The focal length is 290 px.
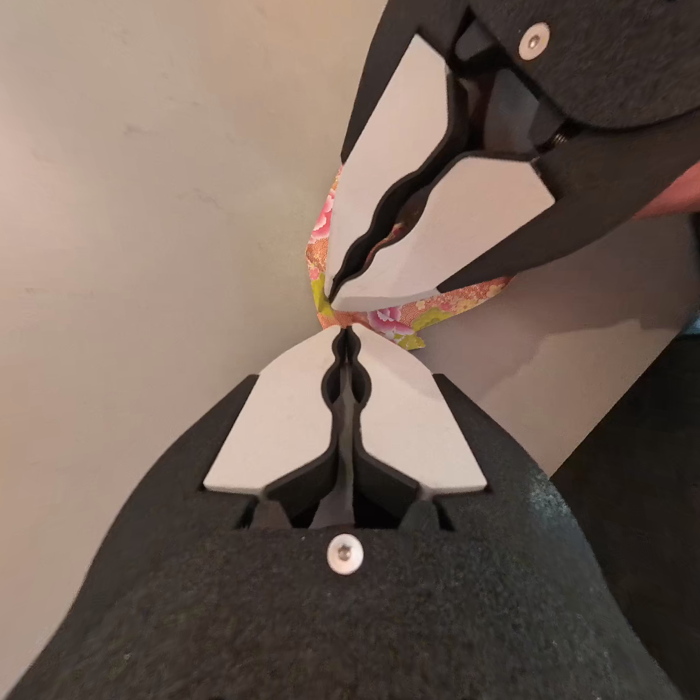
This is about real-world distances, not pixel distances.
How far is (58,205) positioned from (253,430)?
0.167 m

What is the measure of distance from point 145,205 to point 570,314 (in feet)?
0.747

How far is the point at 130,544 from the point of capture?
0.054 meters

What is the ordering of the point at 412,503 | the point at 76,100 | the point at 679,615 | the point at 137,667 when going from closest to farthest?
1. the point at 137,667
2. the point at 412,503
3. the point at 679,615
4. the point at 76,100

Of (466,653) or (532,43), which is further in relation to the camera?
(532,43)

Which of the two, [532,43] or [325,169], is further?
[325,169]

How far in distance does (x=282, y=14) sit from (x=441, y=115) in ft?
0.521

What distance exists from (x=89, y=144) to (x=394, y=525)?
24.4 centimetres

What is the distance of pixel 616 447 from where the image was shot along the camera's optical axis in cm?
14.8

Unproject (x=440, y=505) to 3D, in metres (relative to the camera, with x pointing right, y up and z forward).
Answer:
(0.019, -0.032, 0.060)

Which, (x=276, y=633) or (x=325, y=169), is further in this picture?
(x=325, y=169)

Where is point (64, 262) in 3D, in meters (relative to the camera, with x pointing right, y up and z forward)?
(-0.140, 0.043, 0.144)

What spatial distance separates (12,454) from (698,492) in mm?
303

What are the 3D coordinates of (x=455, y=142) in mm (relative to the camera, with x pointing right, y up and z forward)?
(32, 64, 90)

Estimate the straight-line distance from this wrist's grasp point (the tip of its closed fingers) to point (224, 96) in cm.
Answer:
14.4

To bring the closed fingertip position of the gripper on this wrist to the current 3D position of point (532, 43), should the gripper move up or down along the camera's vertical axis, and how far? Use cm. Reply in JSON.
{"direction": "up", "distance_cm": 6.1}

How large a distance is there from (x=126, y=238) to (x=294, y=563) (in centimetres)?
16.9

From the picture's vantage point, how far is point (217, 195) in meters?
0.152

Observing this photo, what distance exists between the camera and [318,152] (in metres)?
0.158

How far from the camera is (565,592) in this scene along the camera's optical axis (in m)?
0.048

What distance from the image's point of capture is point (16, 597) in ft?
0.416

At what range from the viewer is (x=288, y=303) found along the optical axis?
5.84 inches

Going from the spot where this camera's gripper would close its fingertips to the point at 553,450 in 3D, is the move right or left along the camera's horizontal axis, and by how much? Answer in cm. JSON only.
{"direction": "right", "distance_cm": 10.4}

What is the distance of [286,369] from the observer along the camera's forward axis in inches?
3.84

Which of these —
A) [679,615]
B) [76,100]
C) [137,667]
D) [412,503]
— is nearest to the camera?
[137,667]

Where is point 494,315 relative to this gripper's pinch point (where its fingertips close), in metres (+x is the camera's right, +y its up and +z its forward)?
(0.077, 0.008, 0.011)

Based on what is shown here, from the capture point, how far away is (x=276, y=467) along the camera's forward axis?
0.067 m
